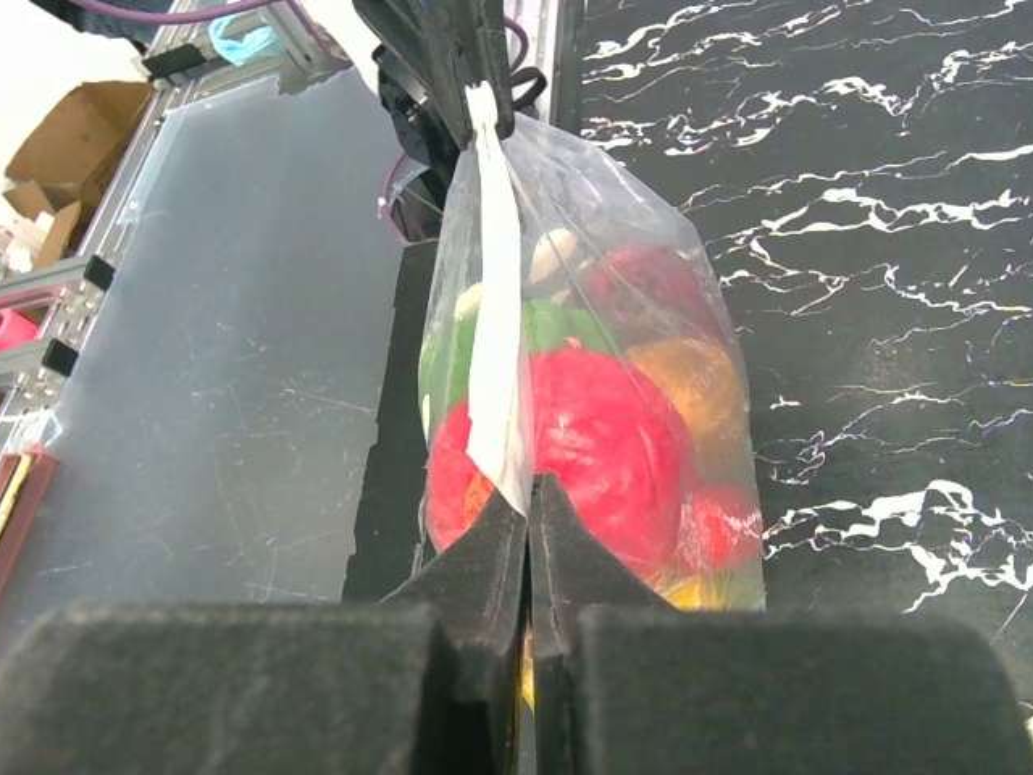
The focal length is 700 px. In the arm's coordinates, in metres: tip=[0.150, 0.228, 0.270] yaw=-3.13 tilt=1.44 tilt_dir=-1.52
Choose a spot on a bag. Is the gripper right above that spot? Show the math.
Bag: pixel (581, 386)
Spot straight below the gripper: (691, 681)
Offset right in the picture ≈ 0.014 m (measured in the arm's xy plane; from this camera angle, the point appears left of the landing spot)
Offset up in the picture ≈ 0.030 m
Picture right, in the arm's axes = (cos(yaw), sin(yaw)) = (cos(-3.13), sin(-3.13)) = (-1.000, -0.012)
Picture up, in the arm's axes = (-sin(yaw), cos(yaw)) = (0.012, -1.000)
Move = offset right × picture right + offset up × picture up = 0.014 × (-1.000, -0.012) + 0.030 × (0.012, -1.000) = (-0.014, -0.030) m
Target = tip + move = (0.150, 0.228) + (-0.014, -0.030) = (0.136, 0.198) m
Distance to move = √((-0.014)² + (-0.030)²) = 0.033 m
Lined up (within 0.02 m)? 0.033 ≥ 0.02, so no
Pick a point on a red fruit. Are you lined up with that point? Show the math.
Red fruit: pixel (610, 436)
Spot straight below the gripper: (691, 681)
Offset right in the picture ≈ 0.019 m (measured in the arm's xy plane; from this camera angle, the point appears left of the landing spot)
Offset up in the picture ≈ 0.017 m
Picture right, in the arm's axes = (cos(yaw), sin(yaw)) = (cos(-3.13), sin(-3.13)) = (-1.000, -0.012)
Picture up, in the arm's axes = (-sin(yaw), cos(yaw)) = (0.012, -1.000)
Move = offset right × picture right + offset up × picture up = 0.019 × (-1.000, -0.012) + 0.017 × (0.012, -1.000) = (-0.019, -0.017) m
Target = tip + move = (0.150, 0.228) + (-0.019, -0.017) = (0.131, 0.211) m
Distance to move = √((-0.019)² + (-0.017)²) = 0.025 m
Lined up (within 0.02 m)? 0.025 ≥ 0.02, so no
